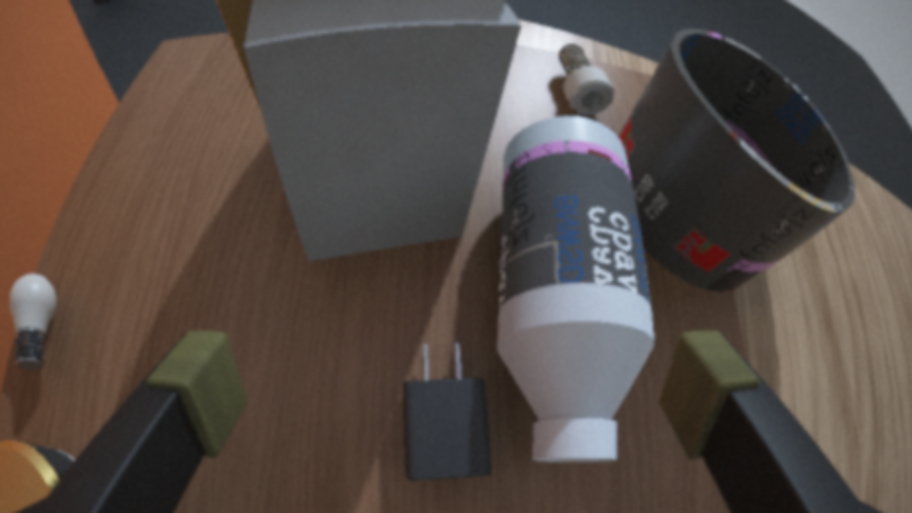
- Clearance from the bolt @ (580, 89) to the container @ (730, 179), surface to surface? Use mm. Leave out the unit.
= 18
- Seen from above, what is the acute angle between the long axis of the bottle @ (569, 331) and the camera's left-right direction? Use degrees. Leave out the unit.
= 85
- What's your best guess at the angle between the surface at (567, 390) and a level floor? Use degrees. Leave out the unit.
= 45
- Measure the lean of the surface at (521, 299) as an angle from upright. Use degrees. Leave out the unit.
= 29
